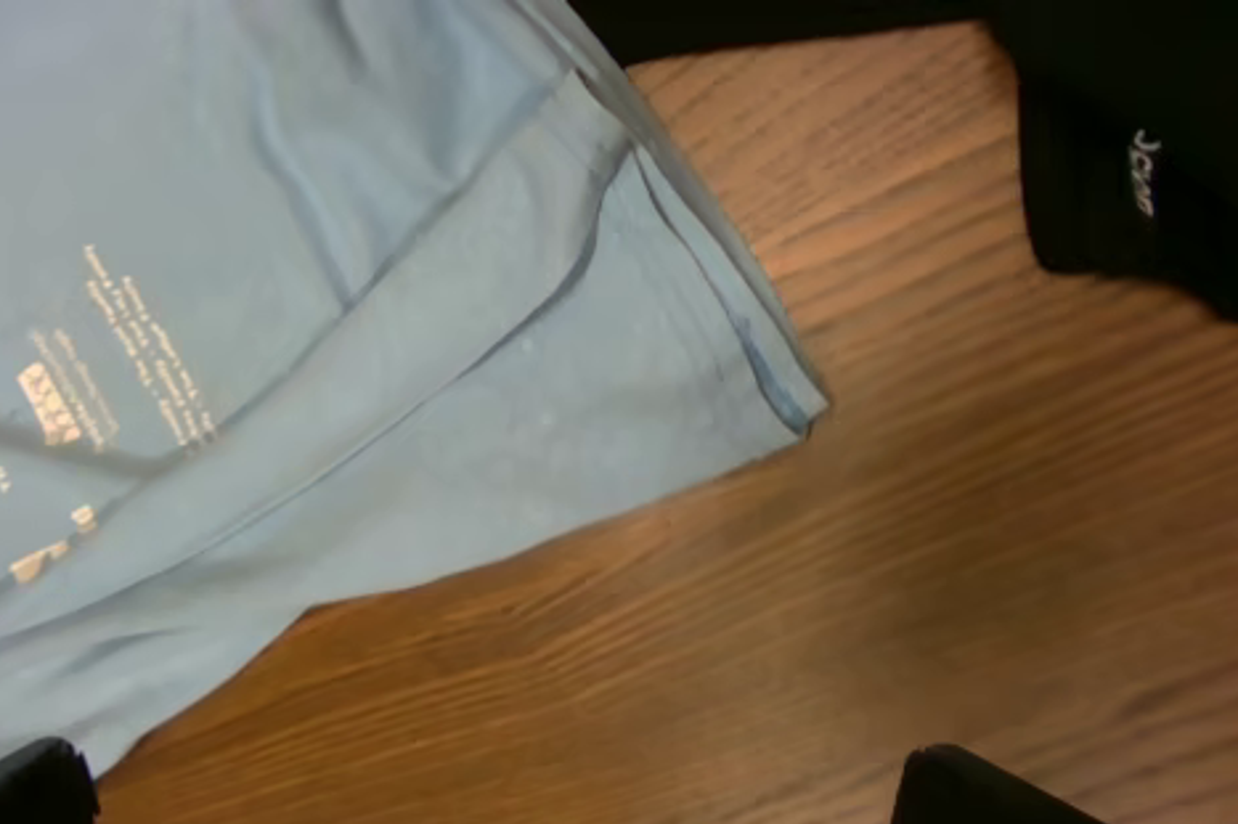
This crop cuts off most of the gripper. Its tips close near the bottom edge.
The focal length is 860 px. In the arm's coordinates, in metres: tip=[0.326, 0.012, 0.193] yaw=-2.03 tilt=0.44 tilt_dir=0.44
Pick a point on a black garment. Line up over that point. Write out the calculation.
Black garment: at (1191, 160)
Where the gripper would land: (712, 488)
Error right in the image ≈ 0.113 m
Error up in the image ≈ 0.093 m
Image right, in the arm's axes = (cos(yaw), sin(yaw)) = (cos(-2.03), sin(-2.03)) = (-0.443, -0.896)
Image up, in the arm's axes = (-sin(yaw), cos(yaw)) = (0.896, -0.443)
Move = error right × image right + error up × image up = 0.113 × (-0.443, -0.896) + 0.093 × (0.896, -0.443) = (0.033, -0.142) m
Goal = tip + move = (0.326, 0.012) + (0.033, -0.142) = (0.359, -0.130) m
Length of the move = √(0.033² + (-0.142)²) = 0.146 m
Lined up before the move (within 0.02 m)? 0.146 ≥ 0.02, so no
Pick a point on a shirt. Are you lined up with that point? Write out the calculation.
Shirt: at (263, 345)
Where the gripper would land: (712, 488)
Error right in the image ≈ -0.175 m
Error up in the image ≈ 0.046 m
Image right, in the arm's axes = (cos(yaw), sin(yaw)) = (cos(-2.03), sin(-2.03)) = (-0.443, -0.896)
Image up, in the arm's axes = (-sin(yaw), cos(yaw)) = (0.896, -0.443)
Move = error right × image right + error up × image up = -0.175 × (-0.443, -0.896) + 0.046 × (0.896, -0.443) = (0.119, 0.136) m
Goal = tip + move = (0.326, 0.012) + (0.119, 0.136) = (0.445, 0.148) m
Length of the move = √(0.119² + 0.136²) = 0.181 m
Lined up (within 0.02 m)? 0.181 ≥ 0.02, so no
